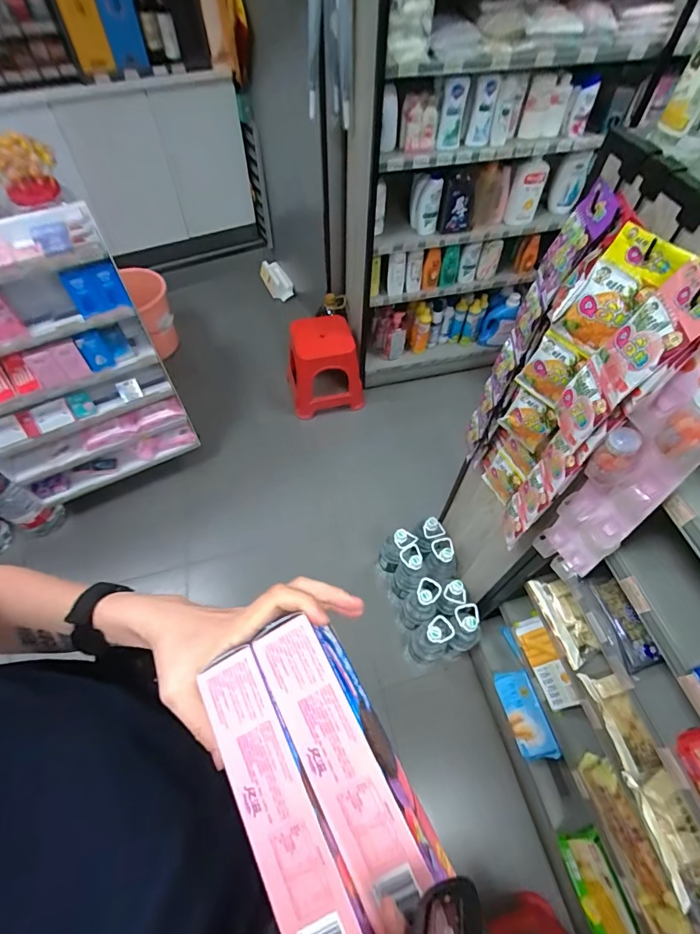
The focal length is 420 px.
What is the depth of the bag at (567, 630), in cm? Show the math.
Edges: (531, 580), (582, 667)
Actual size ≈ 22.4 cm
Size in pixels = √((582 - 531)² + (667 - 580)²) = 101 px
Depth = focal length · actual size / size in pixels = 420 · 22.4 / 101 = 93.1 cm
